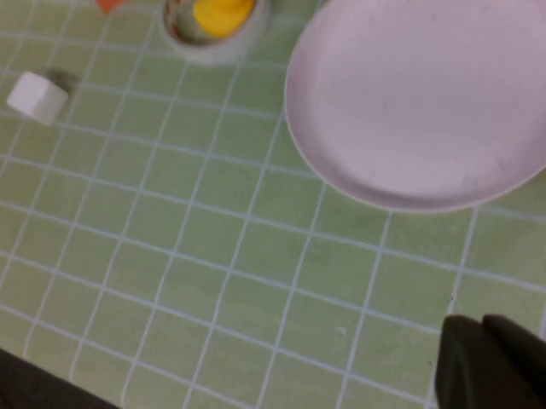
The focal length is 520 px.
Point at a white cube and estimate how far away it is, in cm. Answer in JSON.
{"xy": [35, 97], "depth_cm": 41.9}
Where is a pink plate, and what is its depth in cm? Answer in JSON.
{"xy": [415, 97], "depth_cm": 34.4}
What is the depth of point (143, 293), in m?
0.37
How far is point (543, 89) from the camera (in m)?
0.32
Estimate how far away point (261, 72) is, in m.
0.39
